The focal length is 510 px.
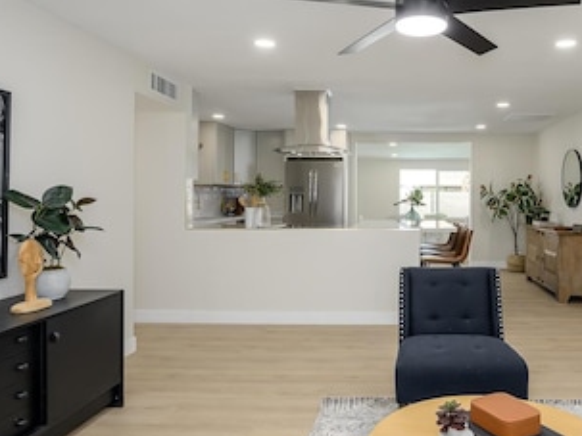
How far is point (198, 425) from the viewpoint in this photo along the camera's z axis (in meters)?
3.17

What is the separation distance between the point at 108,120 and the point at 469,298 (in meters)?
2.97

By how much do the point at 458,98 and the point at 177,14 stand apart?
3396 mm

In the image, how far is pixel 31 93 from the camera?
344 cm

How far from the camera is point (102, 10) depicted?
3403 mm

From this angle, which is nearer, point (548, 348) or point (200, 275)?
point (548, 348)

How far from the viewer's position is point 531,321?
4.92 m

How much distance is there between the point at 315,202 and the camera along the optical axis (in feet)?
22.1

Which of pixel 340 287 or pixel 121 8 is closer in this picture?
pixel 121 8

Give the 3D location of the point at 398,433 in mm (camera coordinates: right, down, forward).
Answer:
(405, 783, 1845)

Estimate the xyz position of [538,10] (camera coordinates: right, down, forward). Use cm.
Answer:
(148, -125, 273)

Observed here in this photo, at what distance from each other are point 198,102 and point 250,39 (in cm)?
300

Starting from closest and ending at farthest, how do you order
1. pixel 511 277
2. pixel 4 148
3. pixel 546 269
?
pixel 4 148
pixel 546 269
pixel 511 277

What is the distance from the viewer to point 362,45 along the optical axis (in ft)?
8.17

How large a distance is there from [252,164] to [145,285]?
4.22 metres

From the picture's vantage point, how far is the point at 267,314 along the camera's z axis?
5400 millimetres

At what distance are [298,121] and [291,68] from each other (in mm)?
1033

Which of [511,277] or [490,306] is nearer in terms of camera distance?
[490,306]

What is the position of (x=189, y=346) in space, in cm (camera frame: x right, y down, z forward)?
(-81, 110, 474)

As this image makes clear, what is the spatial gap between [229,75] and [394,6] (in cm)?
313

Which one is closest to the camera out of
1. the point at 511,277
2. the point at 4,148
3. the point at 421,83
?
the point at 4,148

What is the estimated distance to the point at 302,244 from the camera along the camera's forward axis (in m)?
5.33

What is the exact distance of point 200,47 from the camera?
13.4 ft
